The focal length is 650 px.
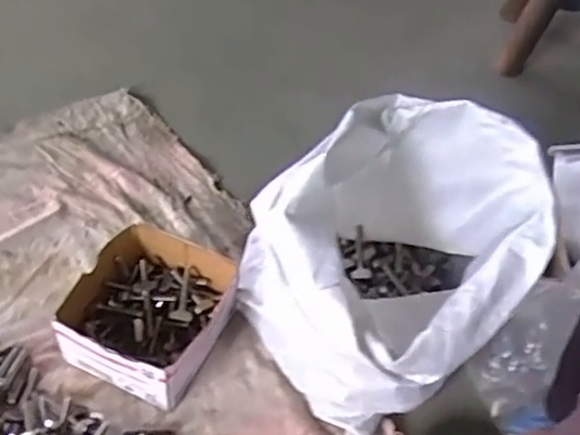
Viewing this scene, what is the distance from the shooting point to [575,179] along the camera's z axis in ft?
2.76

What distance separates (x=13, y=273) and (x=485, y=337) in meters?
0.53

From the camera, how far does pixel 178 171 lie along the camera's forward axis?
2.869 feet

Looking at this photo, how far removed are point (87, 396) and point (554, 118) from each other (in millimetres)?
892

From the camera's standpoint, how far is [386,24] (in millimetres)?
1327

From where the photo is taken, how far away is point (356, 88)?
1.56m

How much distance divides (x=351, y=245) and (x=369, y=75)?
0.90 meters

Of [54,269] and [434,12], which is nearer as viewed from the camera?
[54,269]

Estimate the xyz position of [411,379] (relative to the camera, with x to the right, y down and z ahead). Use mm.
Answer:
(93, 124, 498)

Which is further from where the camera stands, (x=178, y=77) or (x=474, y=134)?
(x=178, y=77)

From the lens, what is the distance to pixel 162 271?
0.73 meters

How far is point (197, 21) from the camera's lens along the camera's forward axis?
1699 mm

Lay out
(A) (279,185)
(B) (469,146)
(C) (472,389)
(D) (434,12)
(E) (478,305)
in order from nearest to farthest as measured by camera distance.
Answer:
(E) (478,305), (A) (279,185), (B) (469,146), (C) (472,389), (D) (434,12)

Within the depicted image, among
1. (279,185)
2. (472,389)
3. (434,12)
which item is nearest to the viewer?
(279,185)

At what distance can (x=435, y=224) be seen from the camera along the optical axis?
0.63 m

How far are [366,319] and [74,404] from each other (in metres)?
0.32

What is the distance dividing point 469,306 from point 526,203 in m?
0.14

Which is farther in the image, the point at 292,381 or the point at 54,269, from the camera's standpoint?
the point at 54,269

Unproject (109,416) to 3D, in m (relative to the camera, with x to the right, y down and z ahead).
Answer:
(-0.181, 0.199, 0.649)

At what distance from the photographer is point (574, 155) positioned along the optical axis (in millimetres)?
839

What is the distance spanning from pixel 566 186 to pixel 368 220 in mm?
325

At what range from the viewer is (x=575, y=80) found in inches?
42.45

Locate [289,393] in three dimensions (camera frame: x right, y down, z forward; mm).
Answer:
(-1, 181, 670)
